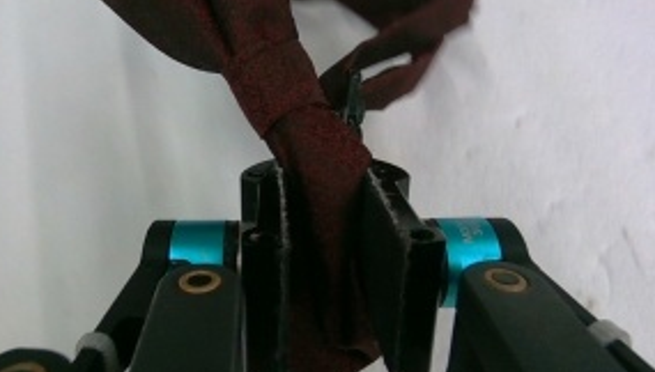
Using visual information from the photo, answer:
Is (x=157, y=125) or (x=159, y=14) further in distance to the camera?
(x=157, y=125)

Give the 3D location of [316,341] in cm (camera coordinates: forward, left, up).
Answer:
(10.1, 0.3, -3.1)

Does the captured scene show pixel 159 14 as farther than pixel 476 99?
No

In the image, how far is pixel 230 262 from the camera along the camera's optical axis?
8.2 cm

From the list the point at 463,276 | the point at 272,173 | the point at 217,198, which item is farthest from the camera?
the point at 217,198

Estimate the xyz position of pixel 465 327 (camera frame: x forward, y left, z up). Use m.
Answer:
(0.075, -0.020, -0.020)

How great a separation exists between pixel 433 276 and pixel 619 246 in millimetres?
103

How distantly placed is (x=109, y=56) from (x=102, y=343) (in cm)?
13.5

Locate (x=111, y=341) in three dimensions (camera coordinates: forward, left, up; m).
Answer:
(0.065, 0.030, -0.021)

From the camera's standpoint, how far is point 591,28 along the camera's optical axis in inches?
7.02

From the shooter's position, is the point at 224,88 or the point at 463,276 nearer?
the point at 463,276

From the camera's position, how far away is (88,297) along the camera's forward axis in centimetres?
14.5

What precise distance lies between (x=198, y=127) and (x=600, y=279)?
0.130 meters

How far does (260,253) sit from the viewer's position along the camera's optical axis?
0.078m

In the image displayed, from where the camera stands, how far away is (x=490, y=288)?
72mm

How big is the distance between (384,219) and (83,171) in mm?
115

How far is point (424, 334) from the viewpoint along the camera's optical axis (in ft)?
0.267

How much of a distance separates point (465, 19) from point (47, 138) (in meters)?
0.148

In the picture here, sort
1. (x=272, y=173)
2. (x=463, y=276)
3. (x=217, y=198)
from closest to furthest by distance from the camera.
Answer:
(x=463, y=276) → (x=272, y=173) → (x=217, y=198)

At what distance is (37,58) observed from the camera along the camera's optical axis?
0.169m

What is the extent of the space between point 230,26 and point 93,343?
7.3cm

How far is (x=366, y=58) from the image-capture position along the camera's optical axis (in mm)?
161

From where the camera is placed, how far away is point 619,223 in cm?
15.8
